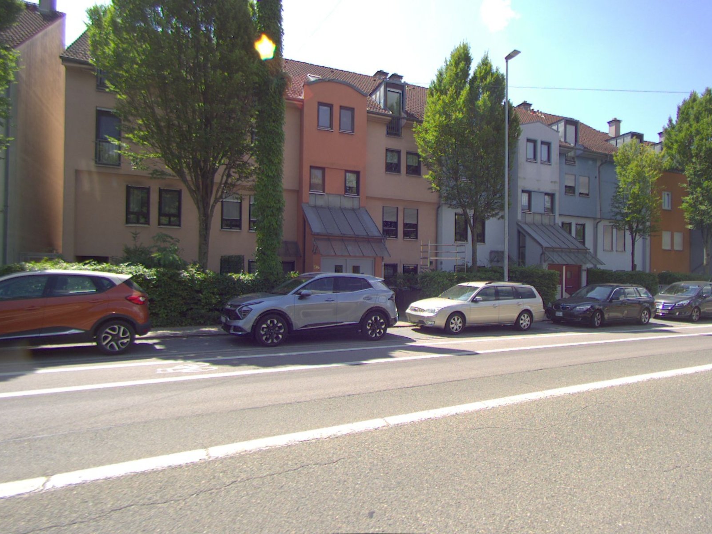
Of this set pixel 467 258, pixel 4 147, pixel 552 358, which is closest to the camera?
pixel 552 358

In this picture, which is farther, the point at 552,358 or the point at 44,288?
the point at 44,288

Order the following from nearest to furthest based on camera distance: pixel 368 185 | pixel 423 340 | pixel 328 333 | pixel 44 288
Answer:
pixel 44 288 → pixel 423 340 → pixel 328 333 → pixel 368 185

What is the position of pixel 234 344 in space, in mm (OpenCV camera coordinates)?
(-2684, 1651, 9867)

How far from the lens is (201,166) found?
1369 centimetres

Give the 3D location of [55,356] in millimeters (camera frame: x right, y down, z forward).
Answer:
(-5513, 1576, 8328)

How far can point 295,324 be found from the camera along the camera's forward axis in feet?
33.6

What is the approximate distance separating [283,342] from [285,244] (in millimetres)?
9494

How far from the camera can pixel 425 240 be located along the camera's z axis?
61.2 feet

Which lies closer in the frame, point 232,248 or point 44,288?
point 44,288

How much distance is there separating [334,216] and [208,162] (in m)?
6.01

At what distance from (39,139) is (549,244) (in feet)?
76.5

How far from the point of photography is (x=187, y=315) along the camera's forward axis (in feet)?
41.9

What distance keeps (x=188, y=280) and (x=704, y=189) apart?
28.3 m

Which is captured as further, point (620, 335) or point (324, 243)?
point (324, 243)

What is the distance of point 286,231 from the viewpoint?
19652 mm

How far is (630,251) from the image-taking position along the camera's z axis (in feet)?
90.8

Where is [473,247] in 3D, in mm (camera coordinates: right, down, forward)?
(5189, -818, 19097)

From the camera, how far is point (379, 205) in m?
21.4

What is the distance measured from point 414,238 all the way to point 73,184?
571 inches

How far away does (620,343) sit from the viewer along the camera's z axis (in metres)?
9.55

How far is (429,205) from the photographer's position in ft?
73.2

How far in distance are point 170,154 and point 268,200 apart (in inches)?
119
